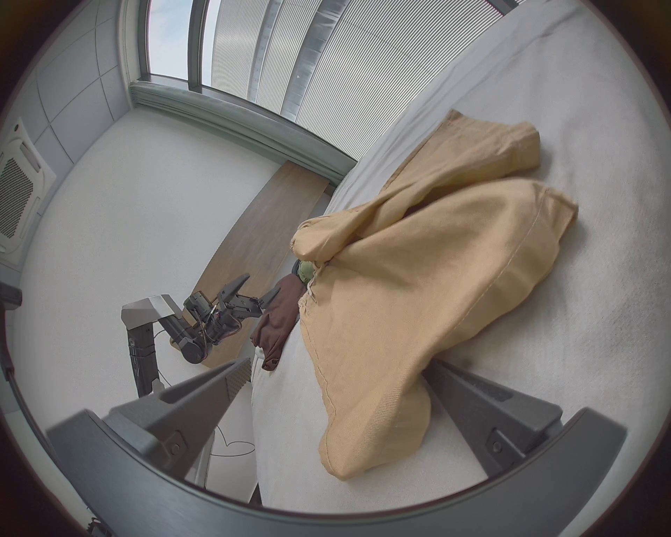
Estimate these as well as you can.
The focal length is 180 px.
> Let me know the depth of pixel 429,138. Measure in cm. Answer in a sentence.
From the lens, pixel 429,138 is about 24.4 cm away.
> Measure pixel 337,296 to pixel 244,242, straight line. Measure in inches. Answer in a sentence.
The real-world distance between pixel 337,296 and pixel 244,242 is approximately 37.3 in.
